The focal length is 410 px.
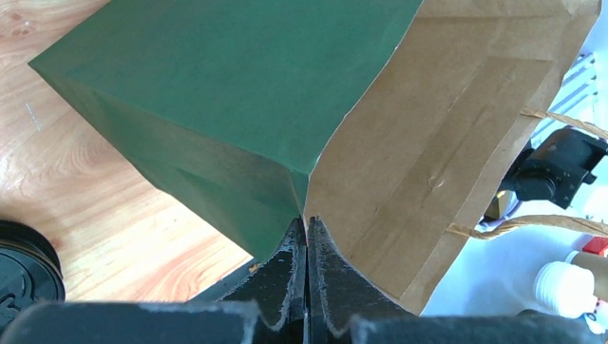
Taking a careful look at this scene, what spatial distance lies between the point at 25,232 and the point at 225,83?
0.23m

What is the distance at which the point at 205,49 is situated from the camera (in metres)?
0.19

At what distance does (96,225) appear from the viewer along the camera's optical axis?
353 mm

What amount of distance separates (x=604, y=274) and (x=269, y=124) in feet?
2.63

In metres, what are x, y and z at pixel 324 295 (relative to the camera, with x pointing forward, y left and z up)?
(0.080, -0.004, -0.024)

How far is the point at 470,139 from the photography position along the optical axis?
23.2cm

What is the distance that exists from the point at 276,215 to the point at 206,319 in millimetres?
115

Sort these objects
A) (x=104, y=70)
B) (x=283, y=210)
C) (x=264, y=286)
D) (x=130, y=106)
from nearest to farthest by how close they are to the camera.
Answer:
(x=264, y=286), (x=283, y=210), (x=130, y=106), (x=104, y=70)

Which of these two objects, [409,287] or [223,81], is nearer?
[223,81]

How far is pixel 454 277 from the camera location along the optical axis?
61.1cm

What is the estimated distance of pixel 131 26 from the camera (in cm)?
26.0

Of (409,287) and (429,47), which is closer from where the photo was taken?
(409,287)

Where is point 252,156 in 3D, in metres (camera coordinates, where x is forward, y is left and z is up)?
(0.131, 0.016, 0.005)

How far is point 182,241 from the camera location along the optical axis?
0.39m

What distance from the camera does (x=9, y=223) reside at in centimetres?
30.0

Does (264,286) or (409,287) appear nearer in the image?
(264,286)

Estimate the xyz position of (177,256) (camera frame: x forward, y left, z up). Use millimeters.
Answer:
(394, 121, -81)

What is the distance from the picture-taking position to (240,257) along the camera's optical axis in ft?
1.40

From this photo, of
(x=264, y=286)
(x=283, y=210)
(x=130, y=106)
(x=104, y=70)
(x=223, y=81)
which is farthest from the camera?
(x=104, y=70)

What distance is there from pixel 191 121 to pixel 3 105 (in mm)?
239

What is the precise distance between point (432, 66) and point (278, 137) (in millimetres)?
166

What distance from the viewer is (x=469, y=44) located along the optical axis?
25.2 cm

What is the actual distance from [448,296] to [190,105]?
0.56 meters
